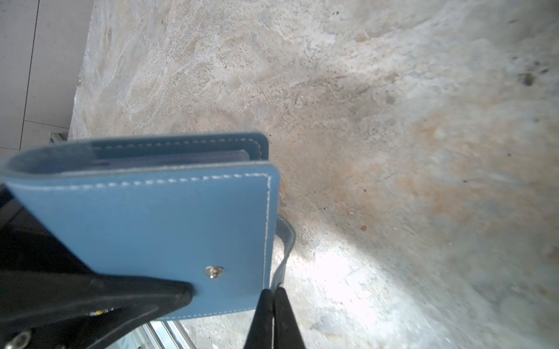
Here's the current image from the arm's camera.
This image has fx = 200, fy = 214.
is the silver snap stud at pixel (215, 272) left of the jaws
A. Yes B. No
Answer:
A
